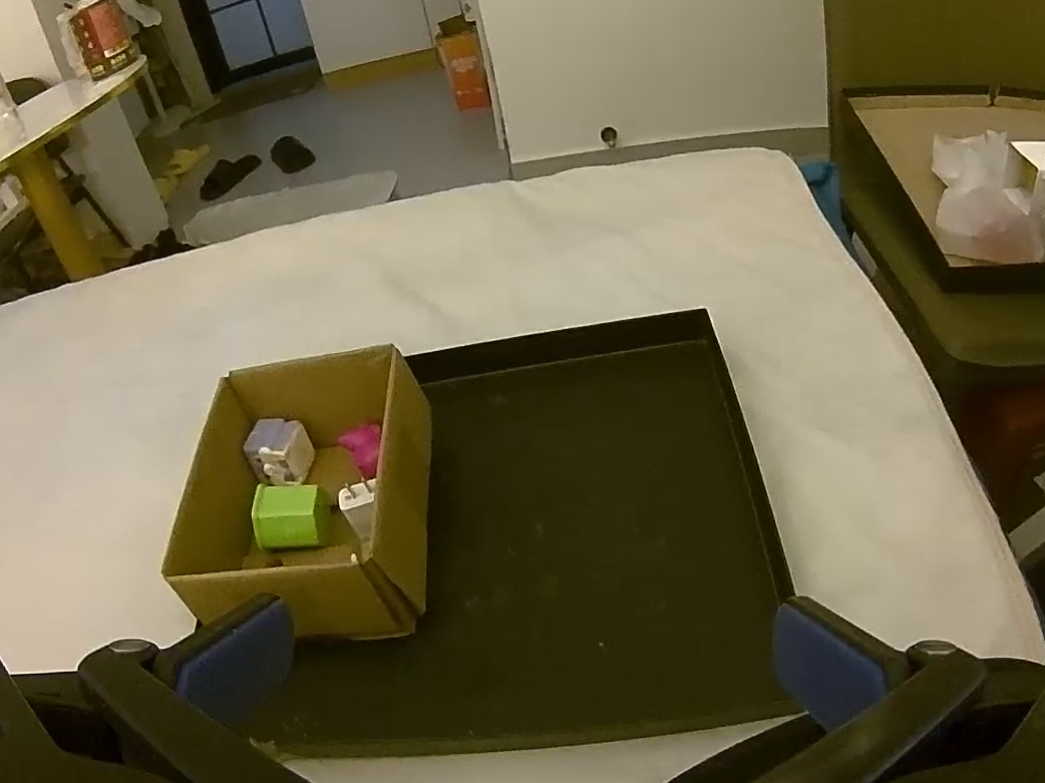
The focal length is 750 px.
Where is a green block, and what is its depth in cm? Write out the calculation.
Pixel: (289, 512)
Endpoints: (288, 485), (289, 549)
Size in the image = sqrt((289 - 288)**2 + (549 - 485)**2) = 64 px
Physical size ~ 4.6 cm
Depth = focal length * physical size / size in the image = 750 * 4.6 / 64 = 53.9 cm
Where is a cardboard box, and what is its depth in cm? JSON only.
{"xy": [345, 590], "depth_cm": 42.9}
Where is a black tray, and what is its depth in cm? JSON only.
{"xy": [607, 575], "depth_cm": 49.7}
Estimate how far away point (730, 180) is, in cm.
83.6
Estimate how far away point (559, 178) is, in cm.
91.1
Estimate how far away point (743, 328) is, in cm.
65.0
